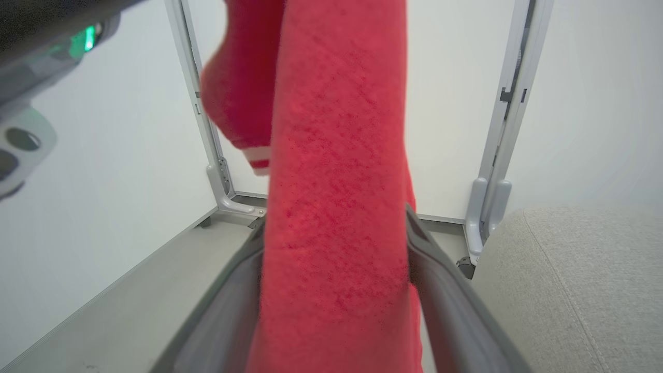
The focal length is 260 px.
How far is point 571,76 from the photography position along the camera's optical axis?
59.6 cm

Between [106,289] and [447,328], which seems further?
[106,289]

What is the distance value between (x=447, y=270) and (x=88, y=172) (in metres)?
0.802

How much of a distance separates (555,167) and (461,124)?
283 millimetres

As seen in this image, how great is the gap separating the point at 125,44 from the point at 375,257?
2.797 ft

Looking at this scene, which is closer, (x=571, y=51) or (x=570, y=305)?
(x=570, y=305)

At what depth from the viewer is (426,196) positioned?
85.8cm

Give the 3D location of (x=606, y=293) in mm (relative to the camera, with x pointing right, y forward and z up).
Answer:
(308, 267, -119)

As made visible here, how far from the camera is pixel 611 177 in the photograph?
2.150 feet

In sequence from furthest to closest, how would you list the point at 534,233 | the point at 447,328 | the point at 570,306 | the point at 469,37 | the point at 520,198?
the point at 520,198, the point at 469,37, the point at 534,233, the point at 570,306, the point at 447,328

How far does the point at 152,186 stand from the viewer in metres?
0.739

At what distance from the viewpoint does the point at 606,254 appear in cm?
31.0

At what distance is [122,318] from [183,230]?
289mm

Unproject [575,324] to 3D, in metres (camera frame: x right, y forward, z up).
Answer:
(0.263, 0.260, -0.148)

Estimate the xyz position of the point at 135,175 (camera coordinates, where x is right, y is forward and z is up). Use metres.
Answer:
(-0.541, 0.691, 0.030)

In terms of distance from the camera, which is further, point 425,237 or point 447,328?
point 425,237

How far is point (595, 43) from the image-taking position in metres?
0.553

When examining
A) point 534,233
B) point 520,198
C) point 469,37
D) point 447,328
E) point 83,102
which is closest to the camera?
point 447,328

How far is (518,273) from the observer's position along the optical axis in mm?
367

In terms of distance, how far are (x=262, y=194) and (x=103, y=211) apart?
534 mm

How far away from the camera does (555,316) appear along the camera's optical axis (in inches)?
11.09

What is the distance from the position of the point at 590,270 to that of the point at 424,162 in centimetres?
54.2

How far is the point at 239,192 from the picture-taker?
3.660ft
